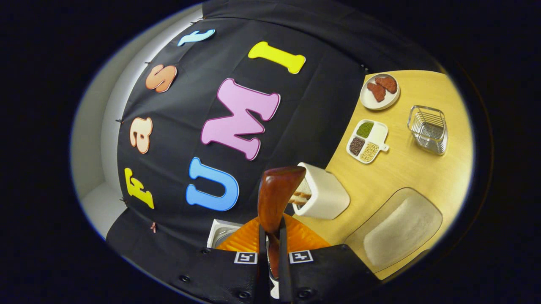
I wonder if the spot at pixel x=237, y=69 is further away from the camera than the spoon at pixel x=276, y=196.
Yes
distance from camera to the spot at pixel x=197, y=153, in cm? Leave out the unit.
62.4
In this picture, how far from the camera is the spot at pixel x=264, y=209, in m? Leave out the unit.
0.098
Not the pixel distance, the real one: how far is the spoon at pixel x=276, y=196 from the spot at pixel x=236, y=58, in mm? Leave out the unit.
760
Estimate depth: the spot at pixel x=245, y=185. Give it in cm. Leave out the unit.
69.4
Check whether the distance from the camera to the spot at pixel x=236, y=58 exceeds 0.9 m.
No
